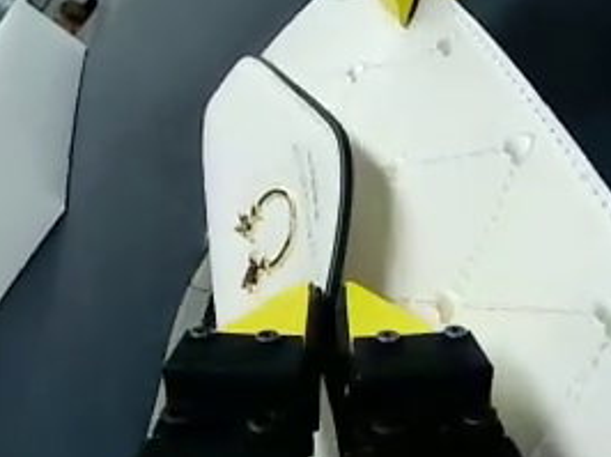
**Give the range difference of the spot at pixel [17, 76] relative to the spot at pixel [122, 368]. (in centimeters)**
20.8 cm

**i need the depth for the spot at pixel [219, 150]
(in centimeters)**
20.7 cm

**Looking at this photo, would you say the spot at pixel [127, 203] is nearer to the camera than the spot at pixel [33, 308]?**
yep

**What's the distance to the spot at pixel [200, 242] from the camera position? (in centimeters)**
28.6 cm

**How far apart, point to point, are the spot at pixel [122, 368] and the spot at pixel [219, 150]? (in centimeters)**
17.6 cm

**how far apart the spot at pixel [382, 283] and the spot at pixel [127, 203]
(in centimeters)**
28.2 cm

